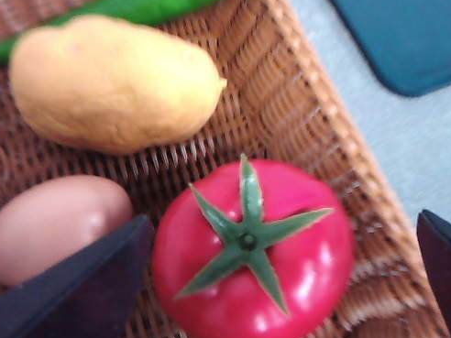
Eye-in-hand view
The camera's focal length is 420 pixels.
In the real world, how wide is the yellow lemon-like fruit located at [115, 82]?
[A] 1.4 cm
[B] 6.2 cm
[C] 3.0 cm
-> B
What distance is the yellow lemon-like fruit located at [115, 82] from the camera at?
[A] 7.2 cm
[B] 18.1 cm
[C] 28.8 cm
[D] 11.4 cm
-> B
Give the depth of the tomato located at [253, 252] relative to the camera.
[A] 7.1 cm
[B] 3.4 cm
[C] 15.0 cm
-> C
